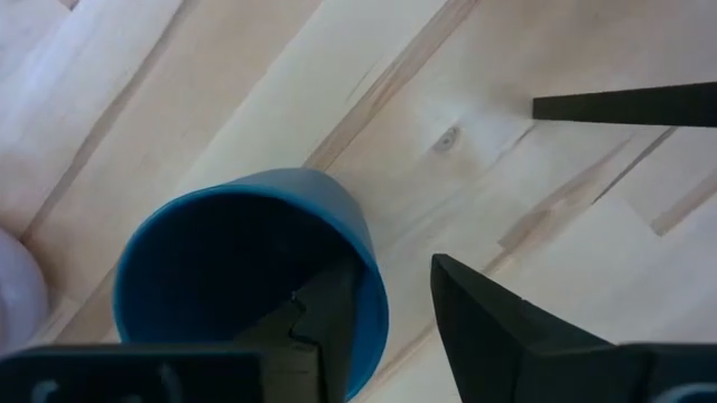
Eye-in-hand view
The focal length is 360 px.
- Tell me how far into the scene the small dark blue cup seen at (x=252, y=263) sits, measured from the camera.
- 7.0 inches
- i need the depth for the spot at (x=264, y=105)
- 7.3 inches
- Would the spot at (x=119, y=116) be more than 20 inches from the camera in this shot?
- No
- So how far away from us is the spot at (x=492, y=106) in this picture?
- 7.3 inches
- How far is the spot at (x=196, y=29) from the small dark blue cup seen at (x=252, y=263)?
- 4.6 inches
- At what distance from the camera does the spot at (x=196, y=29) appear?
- 6.9 inches
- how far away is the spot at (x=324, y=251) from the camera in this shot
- 7.7 inches
